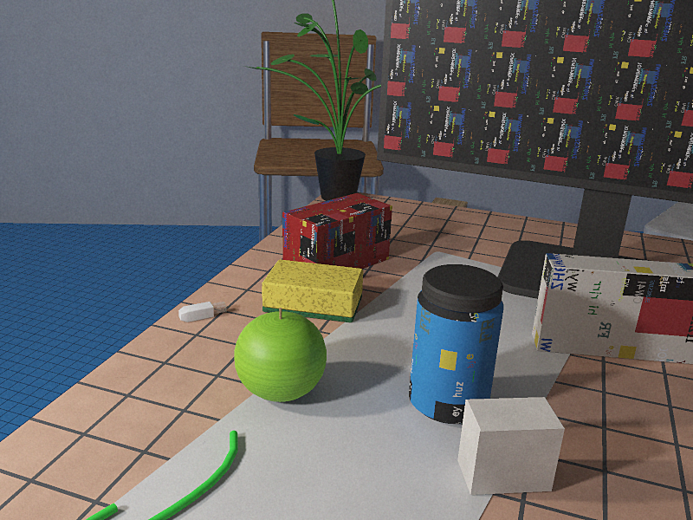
whether the jar at (455, 340) is farther from the viewer than the plug at (201, 311)
=> no
whether the monitor at (545, 105) is farther from the viewer than the spot at (626, 330)
=> yes
whether the box at (339, 232) is farther from the viewer than the spot at (174, 302)
=> no
